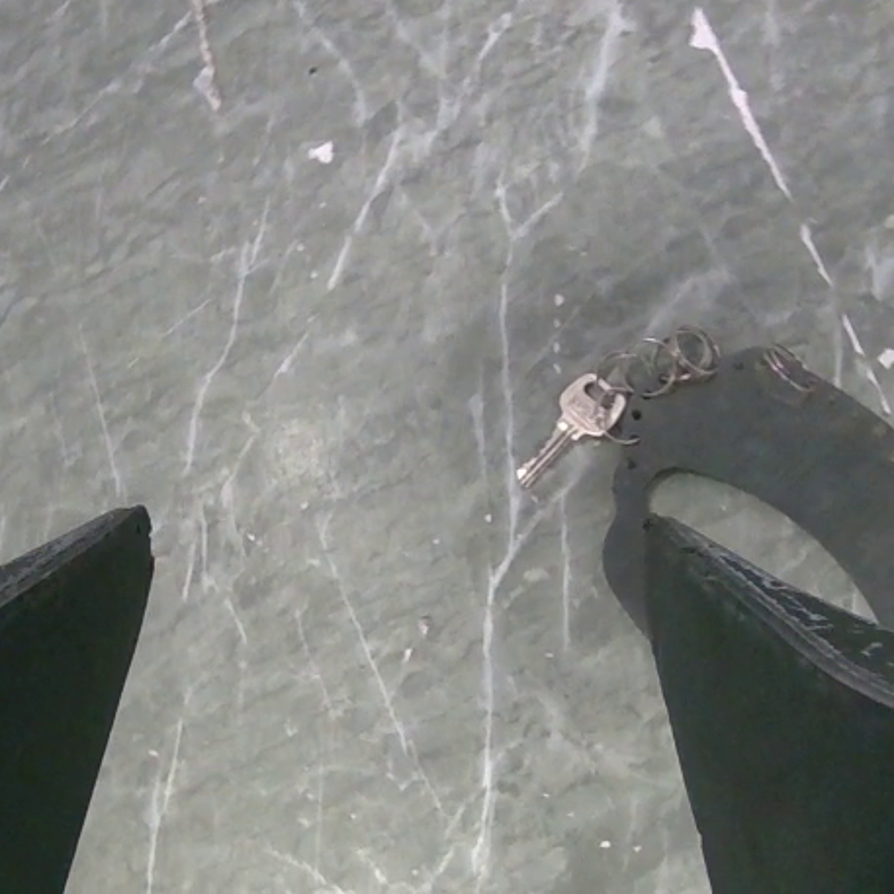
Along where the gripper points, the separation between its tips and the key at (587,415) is 13.6 centimetres.
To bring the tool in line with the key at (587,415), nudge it right.
